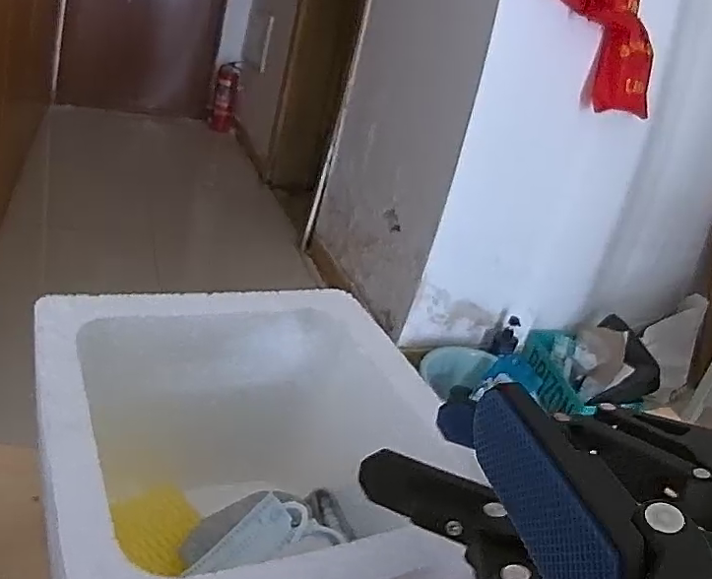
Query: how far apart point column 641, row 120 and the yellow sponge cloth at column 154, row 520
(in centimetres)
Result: Around 187.8 cm, point to point.
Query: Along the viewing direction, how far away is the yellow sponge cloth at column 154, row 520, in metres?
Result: Estimated at 0.309 m.
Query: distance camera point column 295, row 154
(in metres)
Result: I'd estimate 2.976 m.
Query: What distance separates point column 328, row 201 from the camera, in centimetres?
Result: The depth is 234.7 cm.
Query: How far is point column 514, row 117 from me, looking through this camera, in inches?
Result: Maybe 61.4 in.
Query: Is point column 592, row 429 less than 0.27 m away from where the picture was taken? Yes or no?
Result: Yes.
